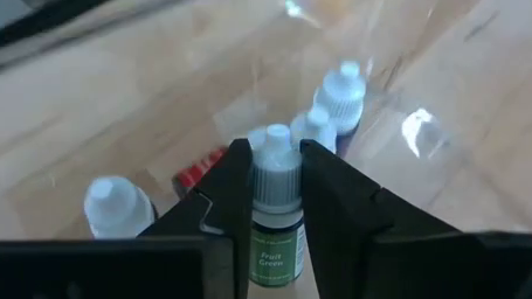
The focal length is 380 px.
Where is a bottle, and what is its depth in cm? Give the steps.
Location: (277, 234)
Edge pixels: (275, 287), (282, 125)
Size in pixels = √((282 - 275)² + (287 - 125)²) = 162 px
Real size ≈ 4.5 cm
Depth = focal length · real size / size in pixels = 380 · 4.5 / 162 = 10.6 cm
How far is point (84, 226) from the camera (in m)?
0.141
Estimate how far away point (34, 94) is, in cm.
17.6
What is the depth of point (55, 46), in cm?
19.4
